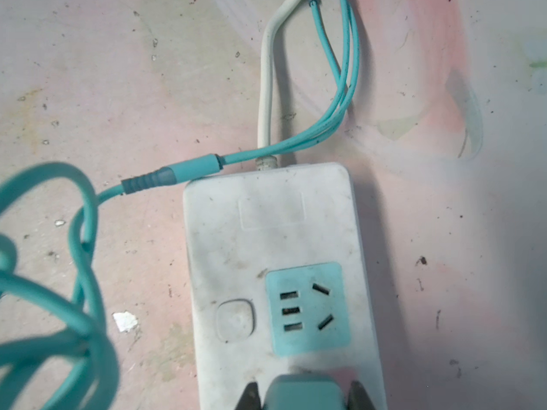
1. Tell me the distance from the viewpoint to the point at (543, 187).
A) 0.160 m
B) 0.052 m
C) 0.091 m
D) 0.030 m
A
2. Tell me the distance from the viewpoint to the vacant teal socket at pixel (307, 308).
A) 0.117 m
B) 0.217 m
A
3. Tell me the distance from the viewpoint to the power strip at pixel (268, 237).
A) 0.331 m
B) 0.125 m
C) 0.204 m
B
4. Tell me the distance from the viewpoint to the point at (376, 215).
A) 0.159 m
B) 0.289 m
A
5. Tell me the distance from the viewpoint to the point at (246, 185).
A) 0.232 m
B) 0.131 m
B
